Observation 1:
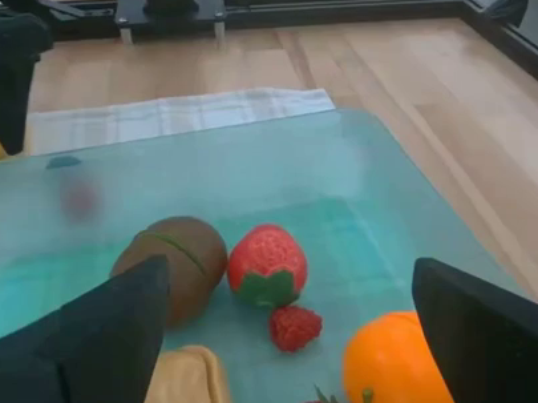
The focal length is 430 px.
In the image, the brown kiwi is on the left.
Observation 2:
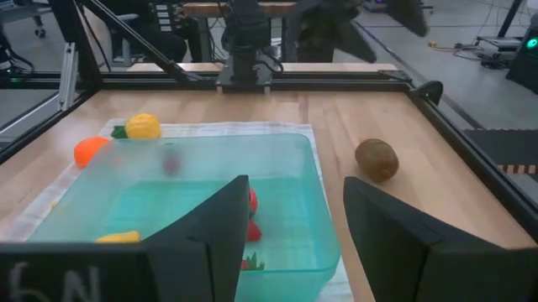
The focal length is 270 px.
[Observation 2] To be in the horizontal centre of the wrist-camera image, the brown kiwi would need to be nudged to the left.
